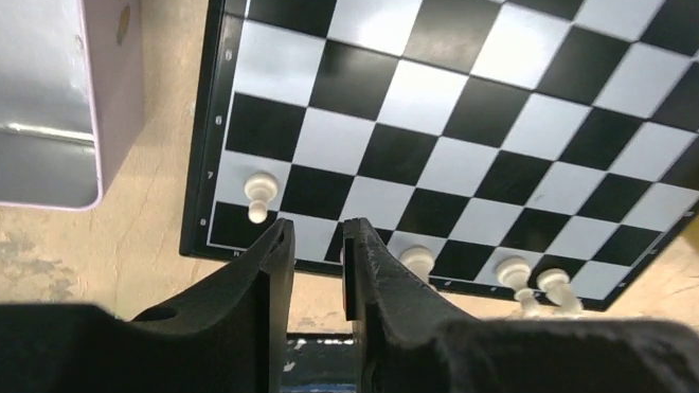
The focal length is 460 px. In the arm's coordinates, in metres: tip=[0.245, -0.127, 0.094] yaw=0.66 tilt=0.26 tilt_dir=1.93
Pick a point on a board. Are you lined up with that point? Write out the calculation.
Board: pixel (496, 76)
Spot straight below the gripper: (319, 124)
Error right in the image: about 0.076 m
Error up in the image: about 0.022 m
Image right, in the arm's axes = (cos(yaw), sin(yaw)) = (cos(0.66), sin(0.66)) = (0.790, 0.613)
Image up, in the arm's axes = (-sin(yaw), cos(yaw)) = (-0.613, 0.790)
Move = error right * image right + error up * image up = 0.076 * (0.790, 0.613) + 0.022 * (-0.613, 0.790) = (0.047, 0.064) m
Goal = tip + move = (0.245, -0.127) + (0.047, 0.064) = (0.292, -0.063) m
Length of the move = sqrt(0.047^2 + 0.064^2) = 0.079 m
Lined up (within 0.02 m)? 0.079 >= 0.02, so no
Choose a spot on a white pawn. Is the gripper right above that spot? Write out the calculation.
White pawn: pixel (262, 185)
Spot straight below the gripper: (319, 124)
Error right in the image: about -0.028 m
Error up in the image: about -0.031 m
Image right, in the arm's axes = (cos(yaw), sin(yaw)) = (cos(0.66), sin(0.66)) = (0.790, 0.613)
Image up, in the arm's axes = (-sin(yaw), cos(yaw)) = (-0.613, 0.790)
Move = error right * image right + error up * image up = -0.028 * (0.790, 0.613) + (-0.031) * (-0.613, 0.790) = (-0.003, -0.042) m
Goal = tip + move = (0.245, -0.127) + (-0.003, -0.042) = (0.242, -0.169) m
Length of the move = sqrt((-0.003)^2 + (-0.042)^2) = 0.042 m
Lined up (within 0.02 m)? 0.042 >= 0.02, so no
